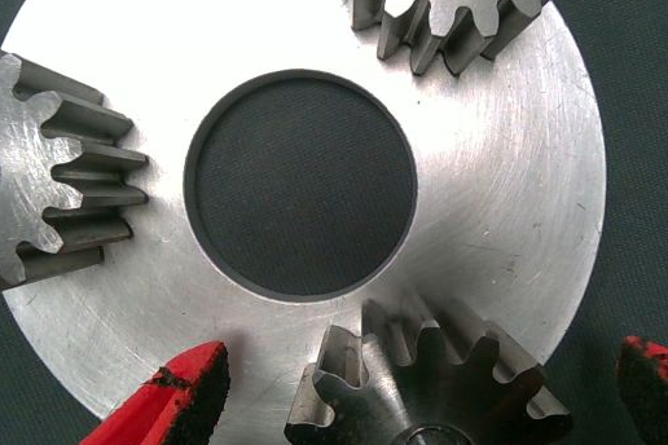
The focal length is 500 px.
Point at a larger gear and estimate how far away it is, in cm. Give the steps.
Pixel: (423, 423)
Edges: (289, 423), (570, 423)
Size in the image = 570 - 289 = 281 px
Real size ≈ 4.7 cm
Depth = focal length * real size / size in the image = 500 * 4.7 / 281 = 8.4 cm
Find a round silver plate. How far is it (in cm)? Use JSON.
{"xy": [159, 13], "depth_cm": 10.4}
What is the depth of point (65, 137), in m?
0.080
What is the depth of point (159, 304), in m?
0.110
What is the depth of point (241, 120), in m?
0.113
